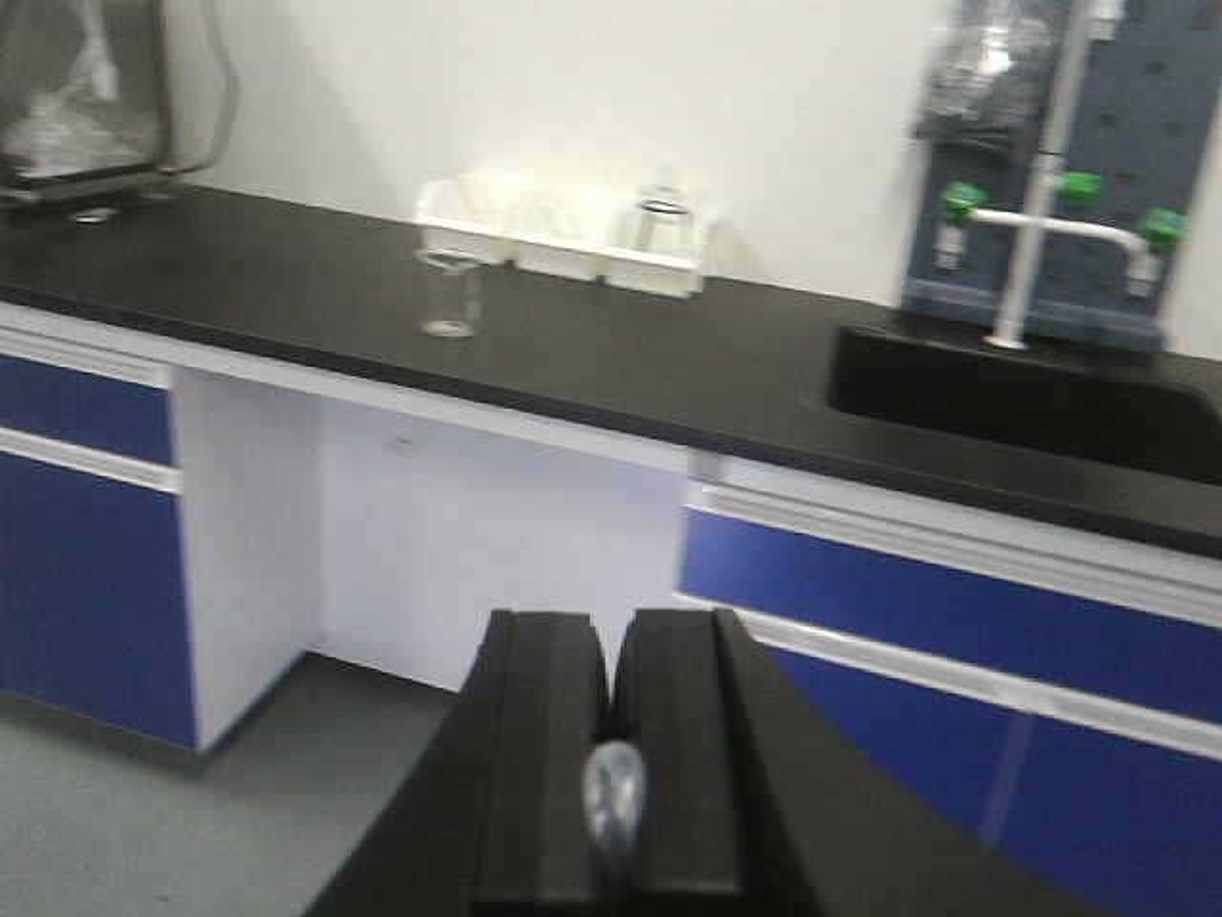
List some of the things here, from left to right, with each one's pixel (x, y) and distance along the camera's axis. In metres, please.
- blue drawer cabinet: [94, 619]; 1.341 m
- blue drawer cabinet: [125, 417]; 1.203 m
- glass beaker: [451, 289]; 1.151 m
- white plastic tray: [560, 230]; 1.665 m
- clear plastic bag: [986, 88]; 1.405 m
- blue drawer cabinet: [1035, 633]; 0.962 m
- white lab faucet: [1041, 205]; 1.358 m
- black sink: [1116, 419]; 1.327 m
- blue drawer cabinet: [1135, 828]; 1.002 m

